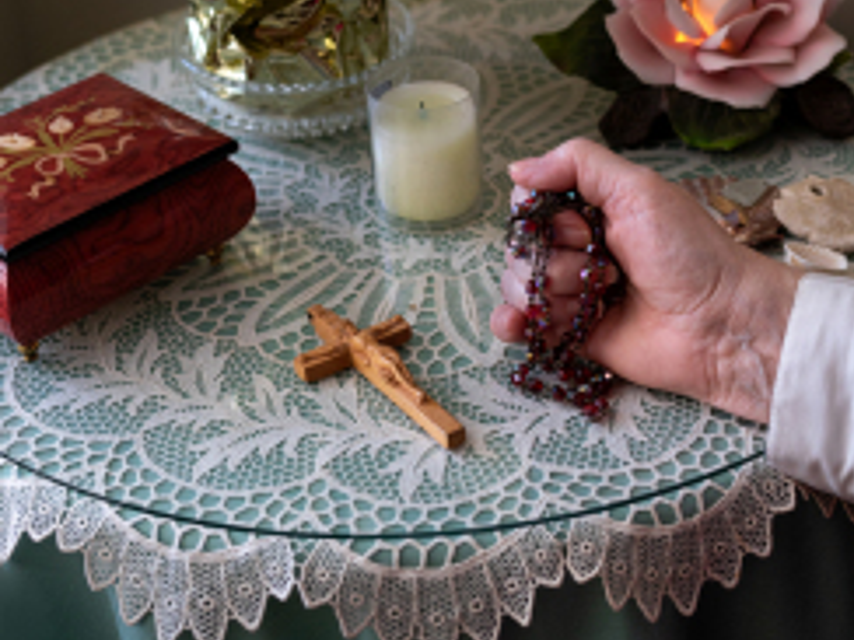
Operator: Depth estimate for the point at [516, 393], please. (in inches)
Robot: ~30.2 inches
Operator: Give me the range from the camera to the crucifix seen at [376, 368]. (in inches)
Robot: ~30.0 inches
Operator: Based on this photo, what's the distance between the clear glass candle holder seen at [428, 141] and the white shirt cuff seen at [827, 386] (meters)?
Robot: ~0.229 meters
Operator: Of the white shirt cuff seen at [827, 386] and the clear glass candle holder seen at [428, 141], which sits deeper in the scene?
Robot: the clear glass candle holder
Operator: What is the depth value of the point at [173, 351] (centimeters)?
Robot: ~78.4 centimeters
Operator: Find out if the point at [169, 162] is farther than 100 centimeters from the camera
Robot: no
